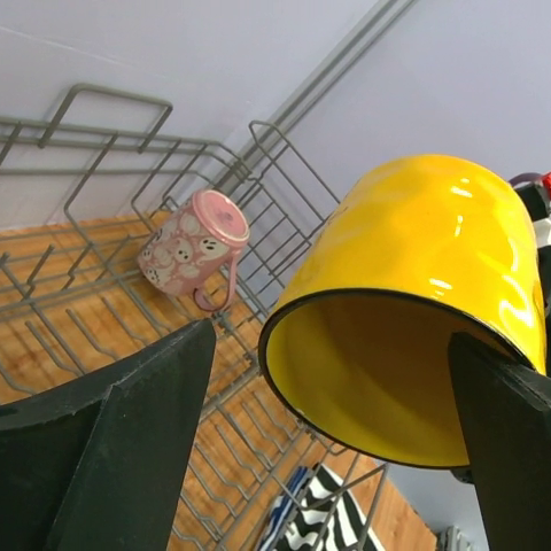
When the rack @ [107, 149] is moved to the pink cup, is the motion up or down in the image?
a: up
b: down
Answer: b
Is a finger opening of 10 cm too small for the pink cup?
a: No
b: Yes
Answer: b
Horizontally in the photo, is the path from the pink cup to the rack @ [107, 149] to the right or to the left?
a: right
b: left
Answer: b
